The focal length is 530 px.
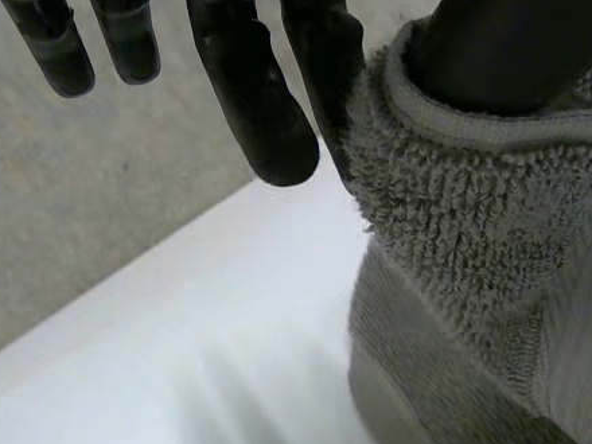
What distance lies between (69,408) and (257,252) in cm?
19.7

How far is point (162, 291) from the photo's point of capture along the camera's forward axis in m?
0.51

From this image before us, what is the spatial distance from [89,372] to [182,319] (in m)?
0.09

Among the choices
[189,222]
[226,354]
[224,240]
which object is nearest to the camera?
[226,354]

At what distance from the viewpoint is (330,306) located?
0.34 meters

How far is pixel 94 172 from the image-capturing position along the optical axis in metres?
0.61

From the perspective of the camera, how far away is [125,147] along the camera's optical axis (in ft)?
2.03

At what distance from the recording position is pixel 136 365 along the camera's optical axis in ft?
1.33

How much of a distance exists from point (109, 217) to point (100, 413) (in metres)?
0.30

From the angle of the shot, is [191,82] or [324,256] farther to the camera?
[191,82]

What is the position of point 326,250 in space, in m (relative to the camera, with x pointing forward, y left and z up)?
(0.414, -0.024, -0.023)

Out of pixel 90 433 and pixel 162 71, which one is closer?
pixel 90 433

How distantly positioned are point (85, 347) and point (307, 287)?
0.783 feet

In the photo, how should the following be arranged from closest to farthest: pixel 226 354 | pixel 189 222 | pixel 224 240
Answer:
pixel 226 354
pixel 224 240
pixel 189 222

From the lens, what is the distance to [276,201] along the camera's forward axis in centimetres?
57.9

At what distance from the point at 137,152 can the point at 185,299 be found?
0.778 feet

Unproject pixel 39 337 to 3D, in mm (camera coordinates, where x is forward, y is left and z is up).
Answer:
(576, 283, -127)

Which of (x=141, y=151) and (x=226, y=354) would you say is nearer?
(x=226, y=354)

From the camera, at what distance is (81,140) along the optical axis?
0.60 m

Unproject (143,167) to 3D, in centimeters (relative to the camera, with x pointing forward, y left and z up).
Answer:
(63.2, 18.3, 6.5)

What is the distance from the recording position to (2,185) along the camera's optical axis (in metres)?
0.57

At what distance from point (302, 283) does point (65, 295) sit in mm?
368

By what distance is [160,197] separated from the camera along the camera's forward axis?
0.65m
